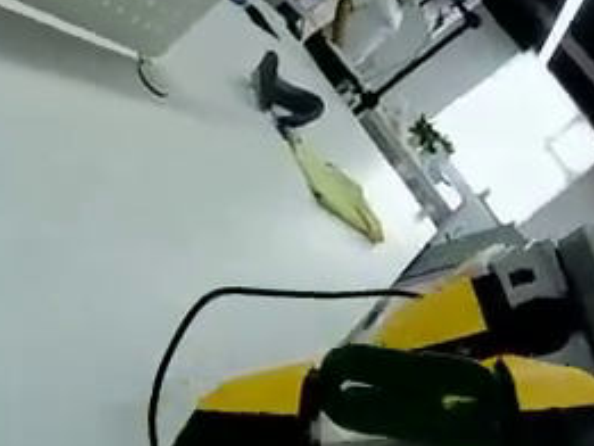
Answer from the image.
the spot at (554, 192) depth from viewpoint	516 centimetres.
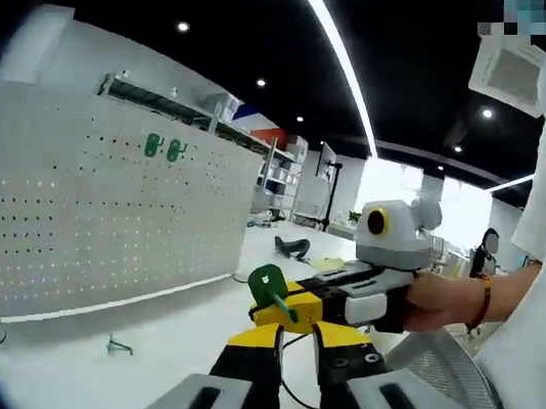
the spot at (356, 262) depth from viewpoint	21 centimetres.
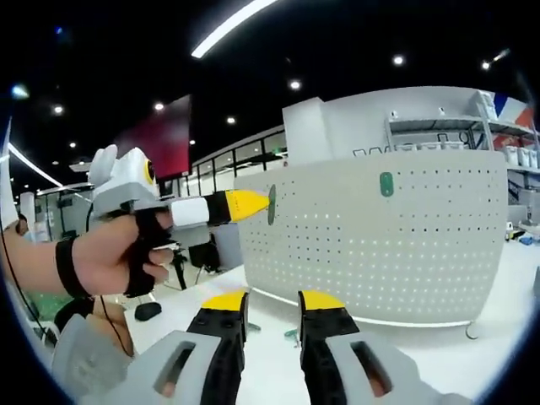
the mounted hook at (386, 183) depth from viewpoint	27 centimetres.
